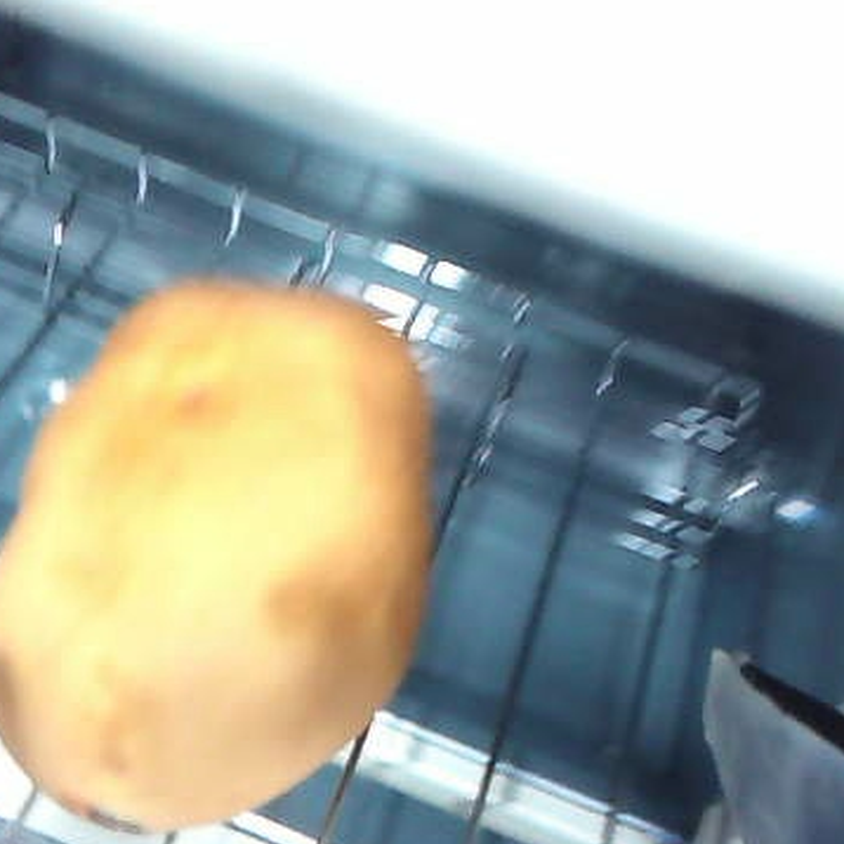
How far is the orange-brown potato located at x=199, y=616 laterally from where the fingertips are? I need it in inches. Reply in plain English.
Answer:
Laterally, the orange-brown potato located at x=199, y=616 lies away from the gripper tips by 0.8in to the left.
